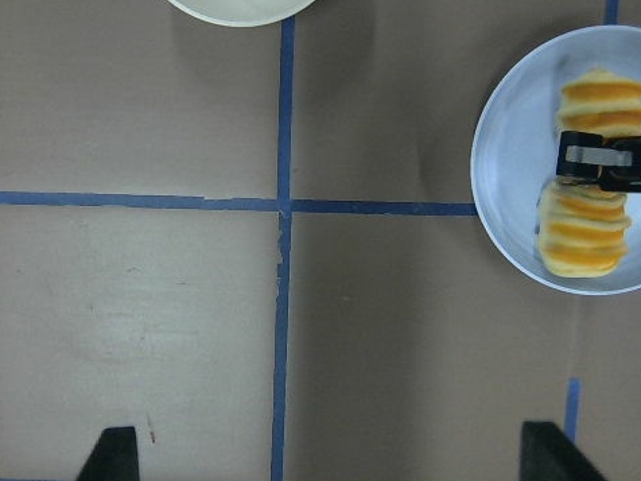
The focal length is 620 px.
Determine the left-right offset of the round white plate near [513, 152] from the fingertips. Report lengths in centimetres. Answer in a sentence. In the left-right direction, the round white plate near [513, 152] is displaced from the claw by 17 cm right.
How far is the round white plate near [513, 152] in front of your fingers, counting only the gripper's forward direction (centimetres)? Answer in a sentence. Looking down the gripper's axis, the fingertips are behind the round white plate near [513, 152] by 33 cm.
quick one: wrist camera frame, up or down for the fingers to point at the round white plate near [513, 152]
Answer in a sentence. As shown by the wrist cam, the gripper reaches the round white plate near [513, 152] in aim by moving up.
